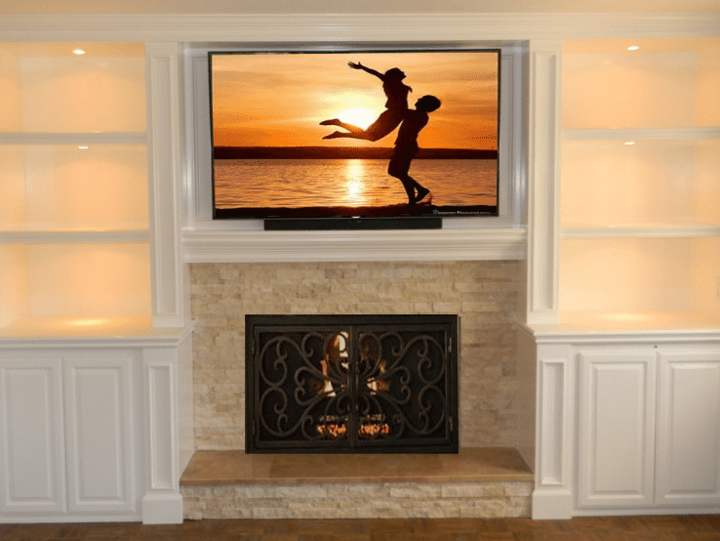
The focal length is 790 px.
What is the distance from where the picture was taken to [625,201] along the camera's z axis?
4.42m

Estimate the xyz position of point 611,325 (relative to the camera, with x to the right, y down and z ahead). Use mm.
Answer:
(1258, 276, 3971)

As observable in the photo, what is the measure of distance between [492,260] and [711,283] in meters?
1.18

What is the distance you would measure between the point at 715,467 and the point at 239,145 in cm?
289

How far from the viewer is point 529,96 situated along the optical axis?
3958 mm

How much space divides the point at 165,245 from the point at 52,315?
0.90m

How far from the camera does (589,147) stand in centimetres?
438

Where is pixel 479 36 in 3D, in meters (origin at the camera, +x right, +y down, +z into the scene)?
(0.59, -1.16, 3.89)

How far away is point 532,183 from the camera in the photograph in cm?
398

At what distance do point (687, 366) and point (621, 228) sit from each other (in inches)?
29.7

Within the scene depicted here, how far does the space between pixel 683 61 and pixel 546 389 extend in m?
2.01

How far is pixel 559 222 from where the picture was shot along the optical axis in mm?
4026

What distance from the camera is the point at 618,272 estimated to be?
4.44m

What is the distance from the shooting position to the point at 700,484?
13.0ft

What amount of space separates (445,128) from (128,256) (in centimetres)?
187

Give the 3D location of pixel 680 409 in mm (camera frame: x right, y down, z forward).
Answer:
(1573, 682, 3905)

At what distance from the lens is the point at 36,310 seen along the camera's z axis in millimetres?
4372

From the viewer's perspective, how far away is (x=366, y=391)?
431 cm
